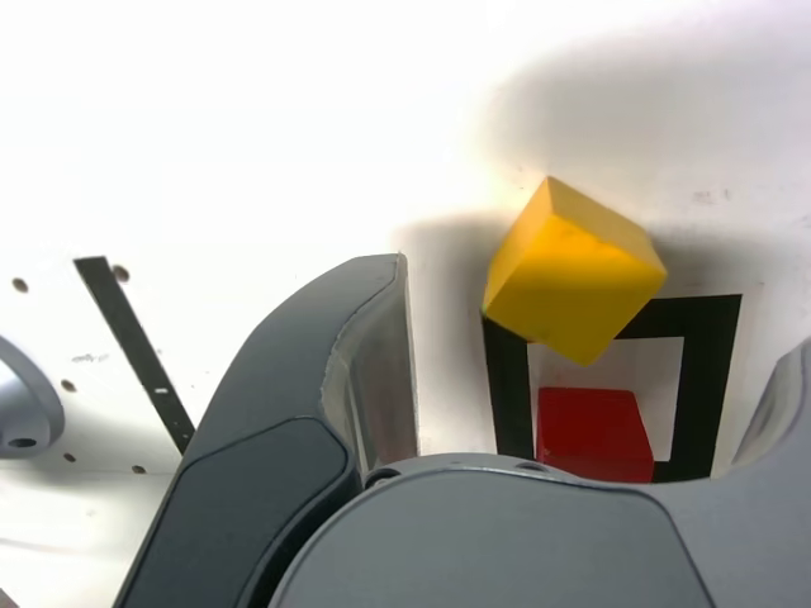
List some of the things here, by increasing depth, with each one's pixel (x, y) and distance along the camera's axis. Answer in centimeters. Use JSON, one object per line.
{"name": "yellow cube", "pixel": [572, 271], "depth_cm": 14.9}
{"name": "red cube", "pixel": [589, 433], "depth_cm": 19.6}

